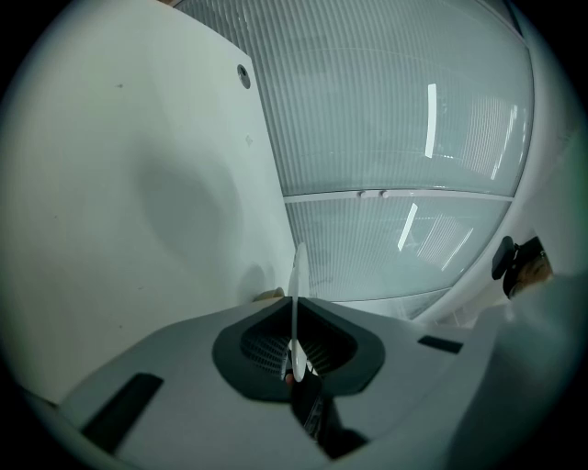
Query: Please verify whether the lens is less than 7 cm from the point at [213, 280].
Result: no
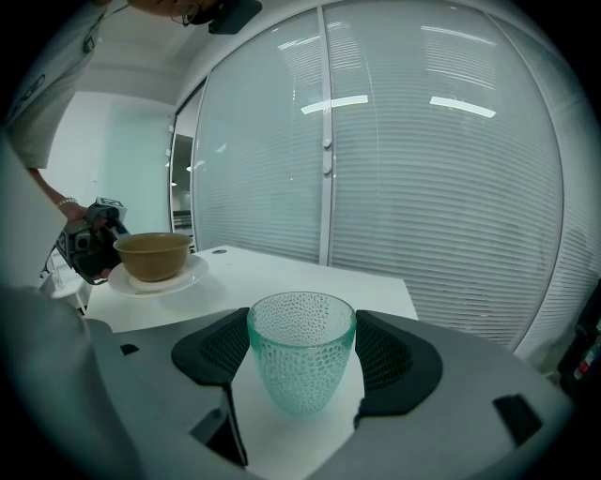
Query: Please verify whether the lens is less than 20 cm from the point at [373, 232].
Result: no
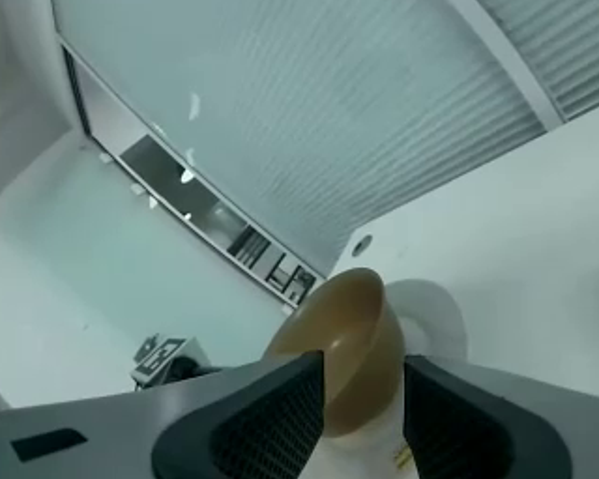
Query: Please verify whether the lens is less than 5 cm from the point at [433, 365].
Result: no
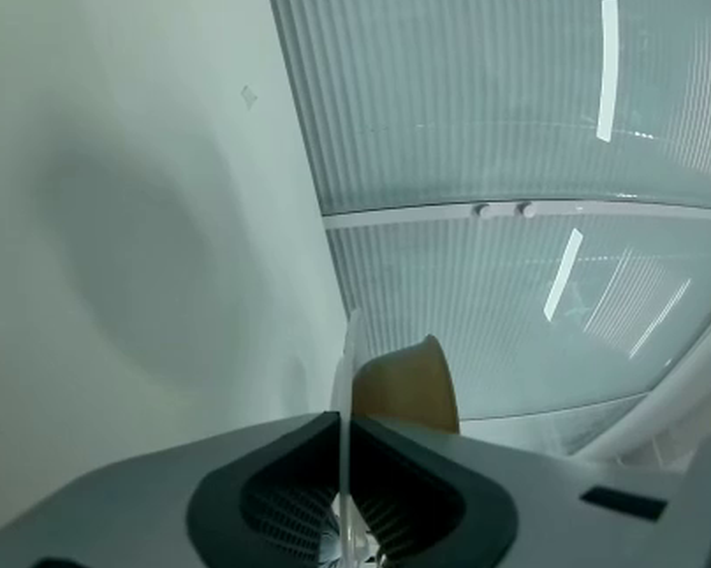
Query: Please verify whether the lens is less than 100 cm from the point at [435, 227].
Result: yes
